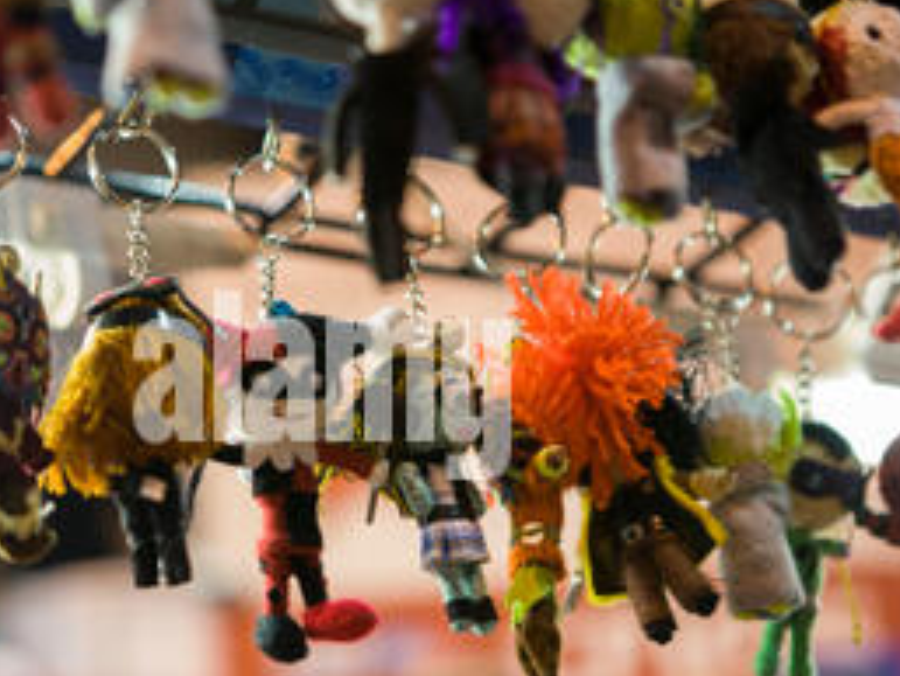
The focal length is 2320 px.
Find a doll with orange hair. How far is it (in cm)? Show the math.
Location: (618, 443)
Endpoints: (558, 271), (674, 632)
Span in pixels = sqrt((674 - 558)^2 + (632 - 271)^2) = 379 px
Physical span ≈ 7.8 cm
Depth = focal length * physical span / span in pixels = 2320 * 7.8 / 379 = 47.7 cm
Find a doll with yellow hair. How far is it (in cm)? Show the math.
Location: (138, 418)
Endpoints: (138, 586), (141, 281)
Span in pixels = sqrt((141 - 138)^2 + (586 - 281)^2) = 305 px
Physical span ≈ 6.0 cm
Depth = focal length * physical span / span in pixels = 2320 * 6.0 / 305 = 45.6 cm
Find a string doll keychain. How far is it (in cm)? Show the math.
Location: (288, 432)
Endpoints: (267, 131), (302, 656)
Span in pixels = sqrt((302 - 267)^2 + (656 - 131)^2) = 526 px
Physical span ≈ 10.6 cm
Depth = focal length * physical span / span in pixels = 2320 * 10.6 / 526 = 46.8 cm
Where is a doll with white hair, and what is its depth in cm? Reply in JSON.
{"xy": [393, 54], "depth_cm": 38.6}
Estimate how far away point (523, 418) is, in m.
0.480
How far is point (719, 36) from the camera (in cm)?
42.6
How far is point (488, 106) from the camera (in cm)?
38.5
